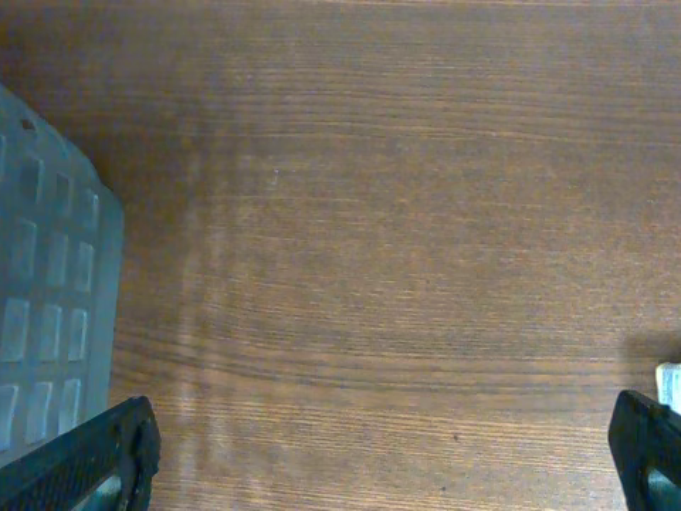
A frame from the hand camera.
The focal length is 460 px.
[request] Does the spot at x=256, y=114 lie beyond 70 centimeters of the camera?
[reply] no
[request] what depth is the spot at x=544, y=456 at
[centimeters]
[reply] The spot at x=544, y=456 sits about 25.1 centimeters away.
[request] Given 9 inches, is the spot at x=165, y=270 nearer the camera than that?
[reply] no
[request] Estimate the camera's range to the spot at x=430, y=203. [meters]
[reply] Looks like 0.297 meters.
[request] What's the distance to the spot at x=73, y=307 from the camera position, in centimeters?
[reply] Roughly 26.8 centimeters.
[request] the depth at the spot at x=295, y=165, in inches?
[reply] Roughly 12.6 inches.
